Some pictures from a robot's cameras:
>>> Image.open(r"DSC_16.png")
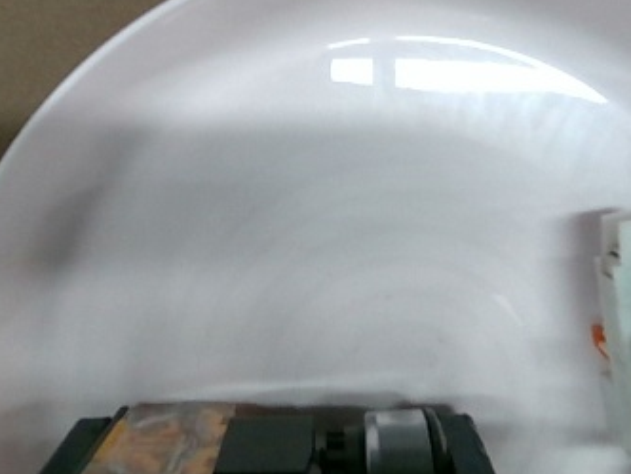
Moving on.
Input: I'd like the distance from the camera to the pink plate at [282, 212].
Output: approximately 153 mm
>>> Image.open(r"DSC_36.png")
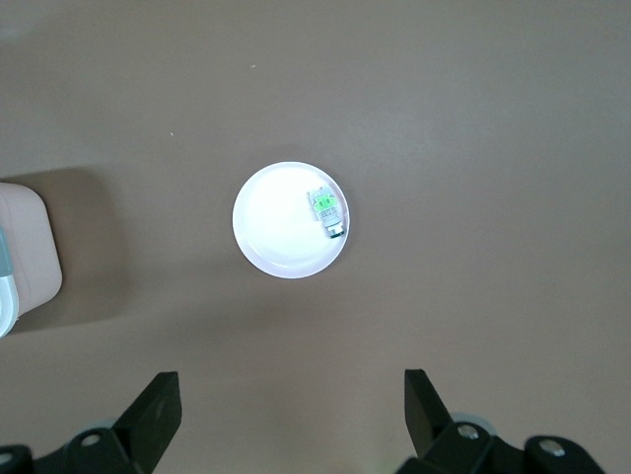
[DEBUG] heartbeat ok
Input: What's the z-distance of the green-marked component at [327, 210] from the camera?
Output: approximately 586 mm
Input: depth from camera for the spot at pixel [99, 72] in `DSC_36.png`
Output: approximately 595 mm
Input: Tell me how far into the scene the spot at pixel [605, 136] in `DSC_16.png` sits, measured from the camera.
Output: approximately 147 mm
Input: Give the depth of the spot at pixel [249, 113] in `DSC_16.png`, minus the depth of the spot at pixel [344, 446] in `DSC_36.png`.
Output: -519 mm
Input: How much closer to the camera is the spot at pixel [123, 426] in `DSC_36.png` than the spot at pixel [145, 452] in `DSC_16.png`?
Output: 25 mm
